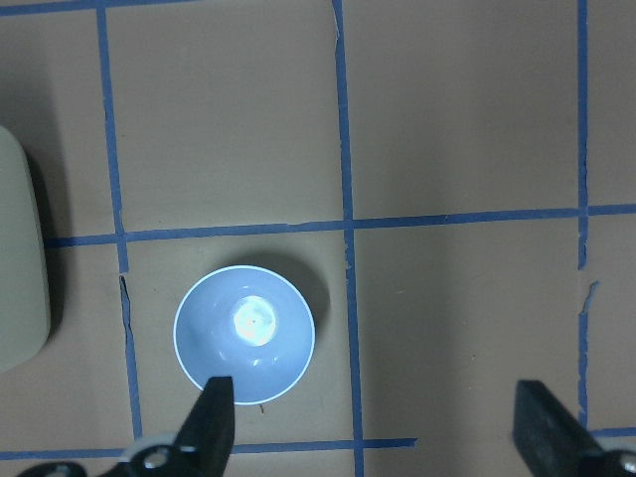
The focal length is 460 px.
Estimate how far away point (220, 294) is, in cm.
46.9
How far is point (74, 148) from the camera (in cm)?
48.0
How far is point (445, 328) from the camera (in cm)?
48.7
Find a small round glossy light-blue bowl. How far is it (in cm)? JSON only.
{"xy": [243, 322], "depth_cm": 48.7}
